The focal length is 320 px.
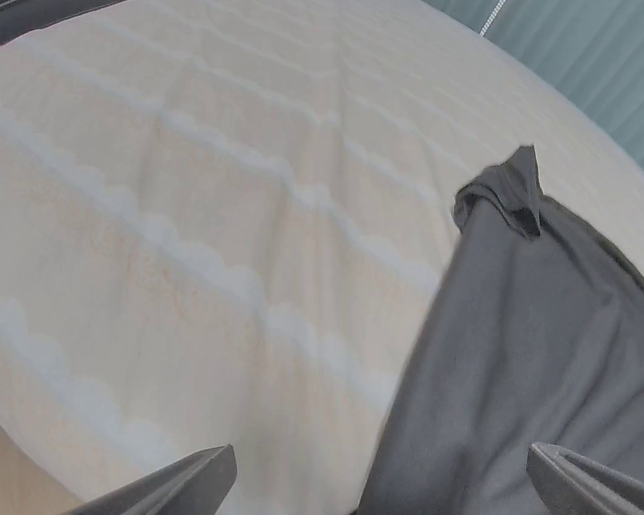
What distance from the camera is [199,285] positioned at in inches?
5.63

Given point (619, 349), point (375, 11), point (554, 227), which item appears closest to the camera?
point (619, 349)

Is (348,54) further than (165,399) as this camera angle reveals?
Yes

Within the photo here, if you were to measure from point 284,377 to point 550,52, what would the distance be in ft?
5.452

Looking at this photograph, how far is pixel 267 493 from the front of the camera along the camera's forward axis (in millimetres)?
101

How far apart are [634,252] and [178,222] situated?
549 millimetres

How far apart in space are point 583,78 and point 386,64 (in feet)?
4.435

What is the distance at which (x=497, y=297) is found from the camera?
7.24 inches

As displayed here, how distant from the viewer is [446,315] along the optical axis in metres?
0.162

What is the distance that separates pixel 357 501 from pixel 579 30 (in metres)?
1.712

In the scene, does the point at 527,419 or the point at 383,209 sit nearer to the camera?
the point at 527,419

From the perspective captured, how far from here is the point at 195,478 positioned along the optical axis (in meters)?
0.070

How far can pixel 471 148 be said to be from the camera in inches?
12.09

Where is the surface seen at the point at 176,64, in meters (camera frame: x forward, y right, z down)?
(0.252, -0.130, -0.169)

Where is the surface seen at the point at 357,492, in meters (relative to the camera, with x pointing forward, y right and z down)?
(0.108, 0.011, 0.094)

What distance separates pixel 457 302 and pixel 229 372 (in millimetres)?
126

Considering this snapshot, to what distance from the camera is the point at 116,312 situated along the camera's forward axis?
0.126 metres

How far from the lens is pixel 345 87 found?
30.0 centimetres

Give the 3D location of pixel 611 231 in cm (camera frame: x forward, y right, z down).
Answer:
(33.1, 39.5, -4.9)

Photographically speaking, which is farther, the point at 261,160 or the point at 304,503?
the point at 261,160

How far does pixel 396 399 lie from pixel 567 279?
0.668ft

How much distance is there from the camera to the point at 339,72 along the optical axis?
1.036 feet

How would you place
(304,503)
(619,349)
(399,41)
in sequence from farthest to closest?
(399,41) → (619,349) → (304,503)
